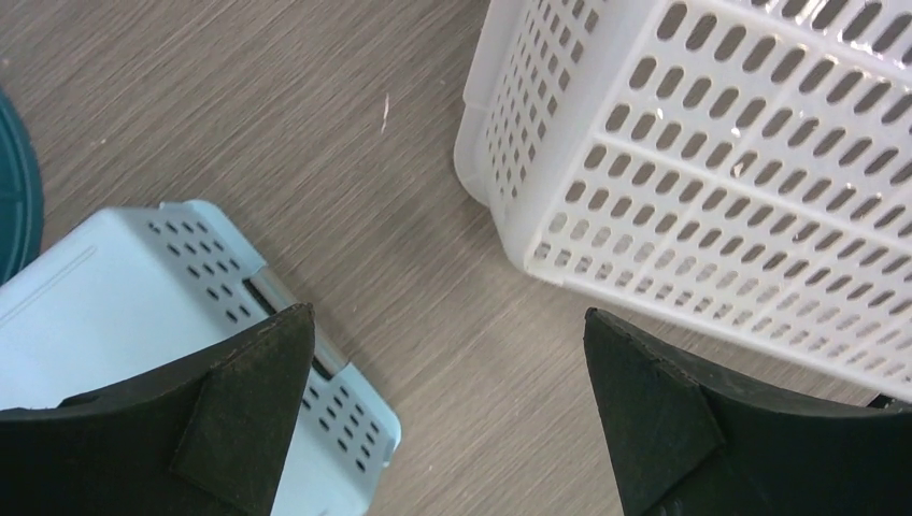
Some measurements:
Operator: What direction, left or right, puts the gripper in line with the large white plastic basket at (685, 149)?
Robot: right
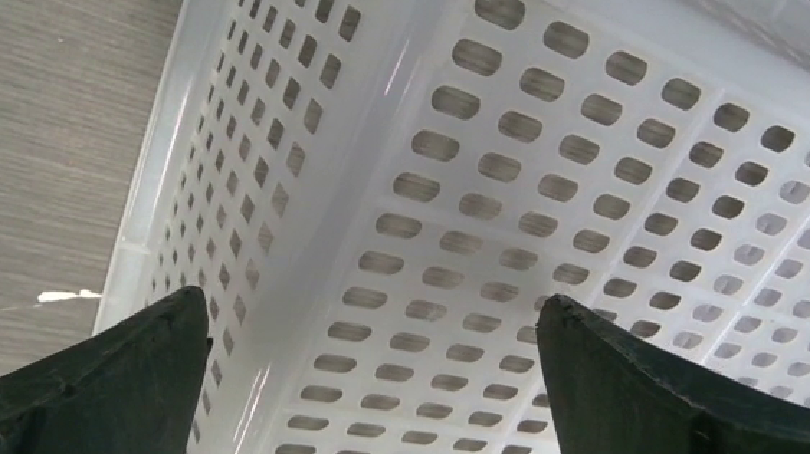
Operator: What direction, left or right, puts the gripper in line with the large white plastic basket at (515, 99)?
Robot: right
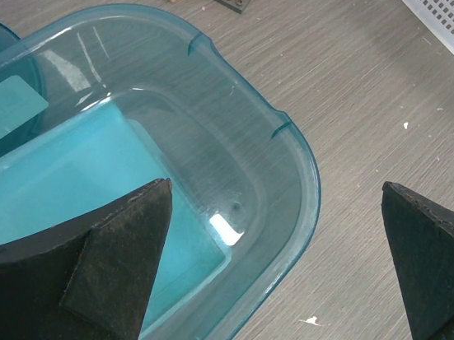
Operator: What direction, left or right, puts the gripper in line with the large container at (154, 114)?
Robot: left
